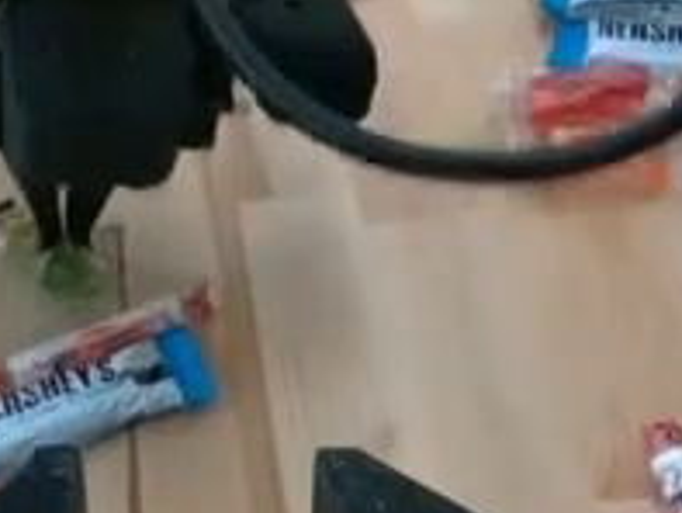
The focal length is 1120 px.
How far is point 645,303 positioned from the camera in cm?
39.0

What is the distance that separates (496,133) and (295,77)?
0.129 metres

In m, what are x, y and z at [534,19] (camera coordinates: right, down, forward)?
(0.076, -0.098, 0.497)

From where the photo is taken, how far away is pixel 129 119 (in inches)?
11.25

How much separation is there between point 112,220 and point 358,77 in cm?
12.2

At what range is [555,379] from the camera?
14.53 inches

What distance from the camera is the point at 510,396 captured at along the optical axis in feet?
1.197

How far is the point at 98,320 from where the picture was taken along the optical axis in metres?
0.387

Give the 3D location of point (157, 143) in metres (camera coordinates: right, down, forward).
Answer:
(-0.049, -0.030, 0.294)

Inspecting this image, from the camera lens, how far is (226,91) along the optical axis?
0.986 feet

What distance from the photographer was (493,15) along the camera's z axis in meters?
0.500

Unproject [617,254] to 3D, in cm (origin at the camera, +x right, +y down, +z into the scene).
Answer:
(8.9, 0.0, 40.4)

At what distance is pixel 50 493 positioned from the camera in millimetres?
89

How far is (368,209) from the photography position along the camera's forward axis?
42.2 cm
